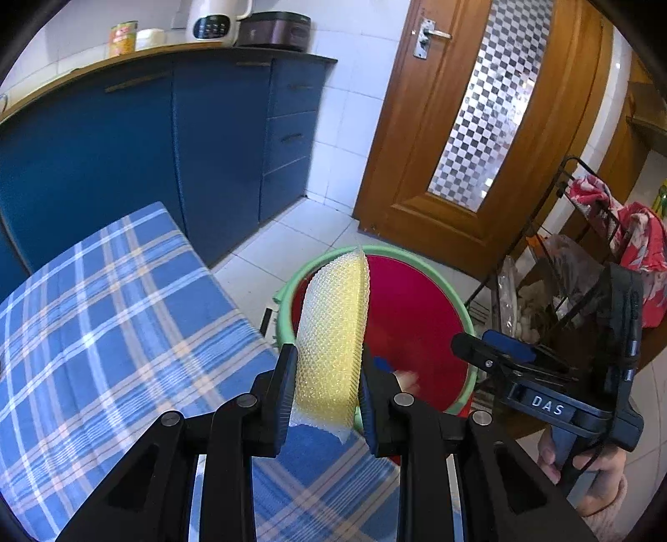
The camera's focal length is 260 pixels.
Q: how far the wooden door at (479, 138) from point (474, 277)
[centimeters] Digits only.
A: 69.4
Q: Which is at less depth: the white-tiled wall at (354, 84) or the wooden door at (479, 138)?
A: wooden door
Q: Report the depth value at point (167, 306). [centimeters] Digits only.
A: 20.8
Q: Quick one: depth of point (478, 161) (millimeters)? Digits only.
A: 819
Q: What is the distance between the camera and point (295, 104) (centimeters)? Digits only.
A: 83.4
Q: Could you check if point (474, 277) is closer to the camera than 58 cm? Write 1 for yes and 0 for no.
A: 0
